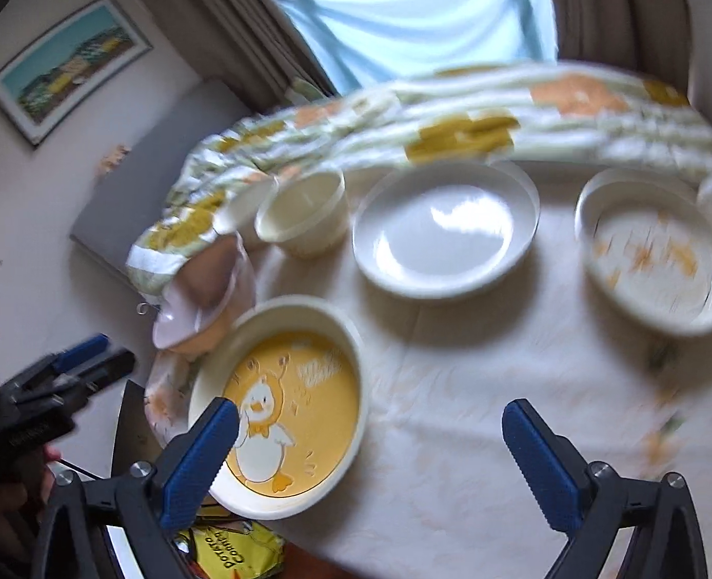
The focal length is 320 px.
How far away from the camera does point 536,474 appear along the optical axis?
70 millimetres

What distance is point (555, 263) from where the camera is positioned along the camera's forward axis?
0.230 meters

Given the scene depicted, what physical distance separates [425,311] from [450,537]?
179mm

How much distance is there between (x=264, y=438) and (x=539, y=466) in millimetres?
235

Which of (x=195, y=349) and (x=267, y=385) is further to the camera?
(x=195, y=349)

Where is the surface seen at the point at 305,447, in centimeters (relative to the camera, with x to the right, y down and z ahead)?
(-4.1, 12.4, 22.5)

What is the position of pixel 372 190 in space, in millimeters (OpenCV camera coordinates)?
(17, -111, 343)

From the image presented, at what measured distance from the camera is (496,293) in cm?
24.1

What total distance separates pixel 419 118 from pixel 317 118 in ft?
1.511

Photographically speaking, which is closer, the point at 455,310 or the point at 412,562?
the point at 412,562

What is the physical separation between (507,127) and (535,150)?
0.445 ft

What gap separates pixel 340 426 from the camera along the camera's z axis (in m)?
0.224

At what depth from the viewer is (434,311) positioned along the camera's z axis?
25.7 cm

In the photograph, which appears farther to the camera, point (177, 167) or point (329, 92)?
point (329, 92)

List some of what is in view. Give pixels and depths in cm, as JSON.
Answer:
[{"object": "plain white plate", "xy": [445, 230], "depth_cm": 30.0}, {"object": "round table", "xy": [470, 425], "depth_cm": 19.3}, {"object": "yellow duck plate", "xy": [285, 404], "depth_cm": 25.7}, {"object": "bunched patterned cloth", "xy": [470, 117], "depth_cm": 71.3}]

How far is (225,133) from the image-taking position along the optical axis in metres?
1.235

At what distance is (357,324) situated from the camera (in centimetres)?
28.0

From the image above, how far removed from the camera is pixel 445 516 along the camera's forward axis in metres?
0.160
